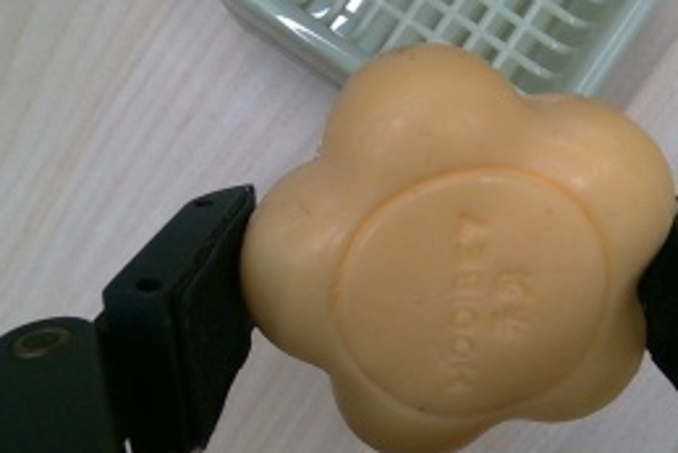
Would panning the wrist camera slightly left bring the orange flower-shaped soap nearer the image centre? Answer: no
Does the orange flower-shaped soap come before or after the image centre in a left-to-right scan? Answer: after
